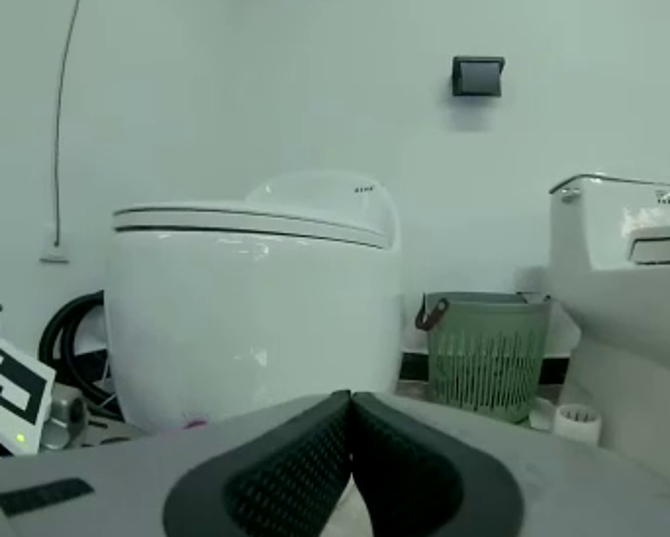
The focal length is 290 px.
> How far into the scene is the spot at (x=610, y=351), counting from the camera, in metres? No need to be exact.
Around 0.49 m
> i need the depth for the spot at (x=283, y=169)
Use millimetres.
Around 1122 mm
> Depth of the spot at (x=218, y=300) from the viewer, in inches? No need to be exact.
Around 10 in
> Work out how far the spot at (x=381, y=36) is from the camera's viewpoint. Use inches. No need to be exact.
Around 39 in
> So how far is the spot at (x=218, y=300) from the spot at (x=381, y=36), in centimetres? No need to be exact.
Around 126 cm
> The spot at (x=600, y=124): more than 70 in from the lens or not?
No
